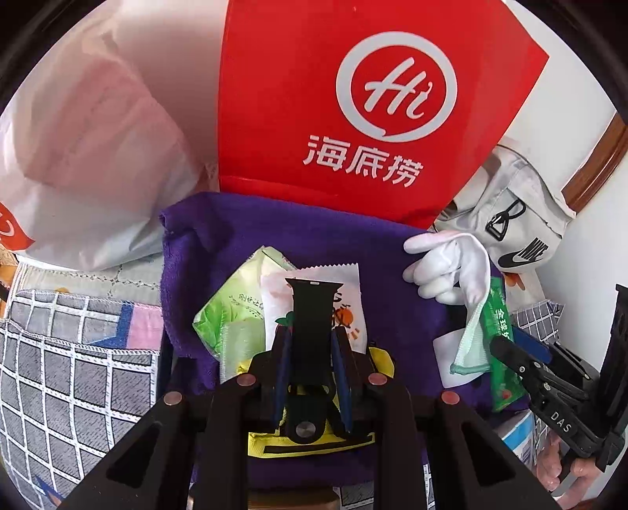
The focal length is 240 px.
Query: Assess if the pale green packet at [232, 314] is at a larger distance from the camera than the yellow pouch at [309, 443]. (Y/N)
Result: Y
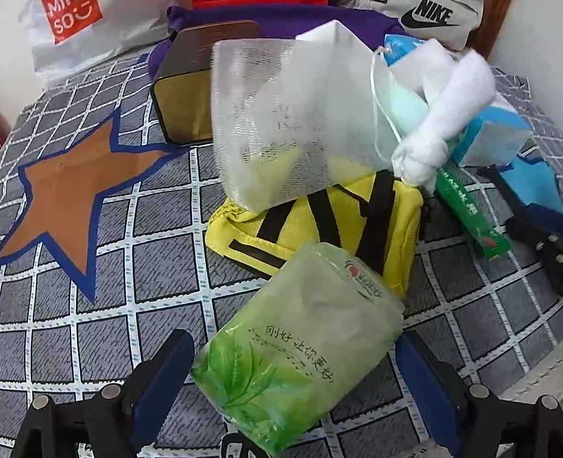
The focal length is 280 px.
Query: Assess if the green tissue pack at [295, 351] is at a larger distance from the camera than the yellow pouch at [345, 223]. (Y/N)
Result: N
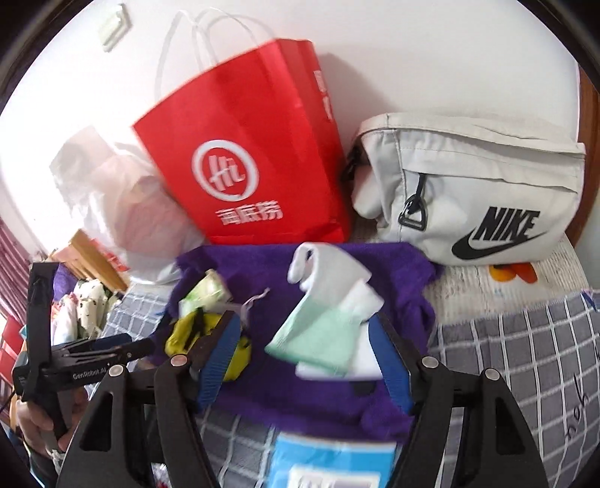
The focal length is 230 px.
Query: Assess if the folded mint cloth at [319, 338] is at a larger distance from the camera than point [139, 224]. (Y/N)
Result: N
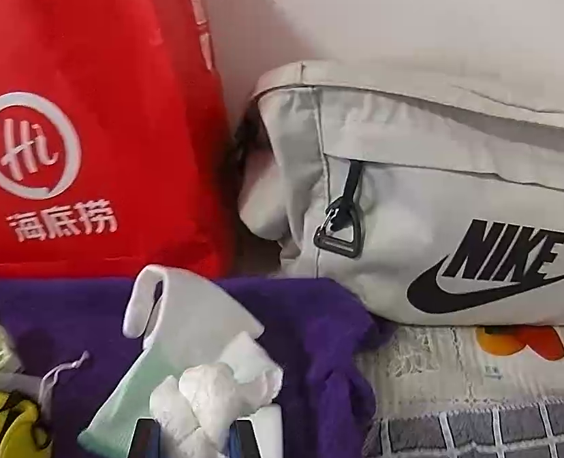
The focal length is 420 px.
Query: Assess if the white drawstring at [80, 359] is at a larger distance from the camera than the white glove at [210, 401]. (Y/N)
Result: Y
